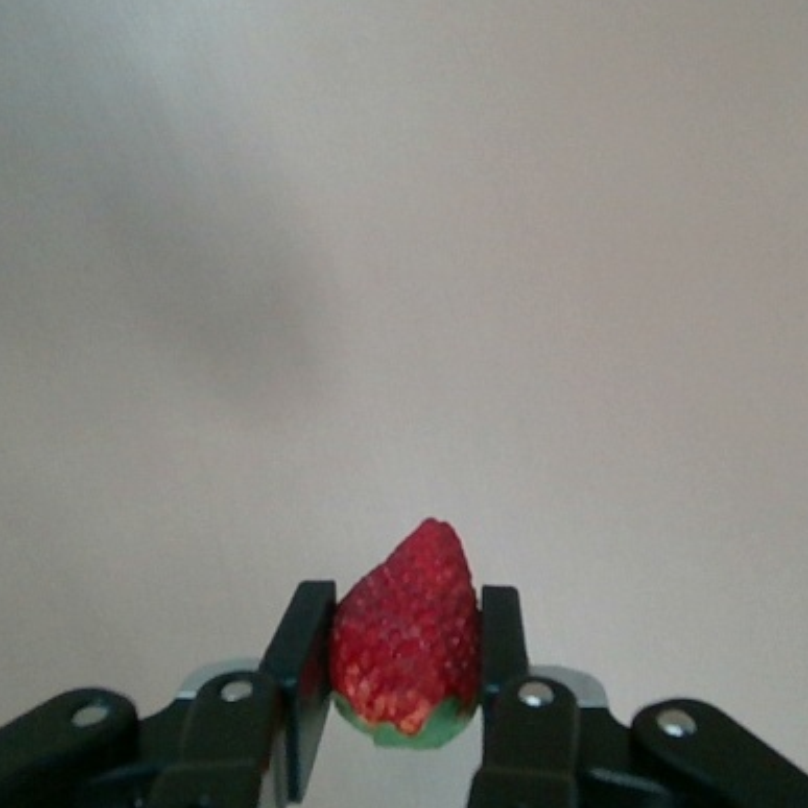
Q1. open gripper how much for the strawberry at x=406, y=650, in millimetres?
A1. 26 mm.

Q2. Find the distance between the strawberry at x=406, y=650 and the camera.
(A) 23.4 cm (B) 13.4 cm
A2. B

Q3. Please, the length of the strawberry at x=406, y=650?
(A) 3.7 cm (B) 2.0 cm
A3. A

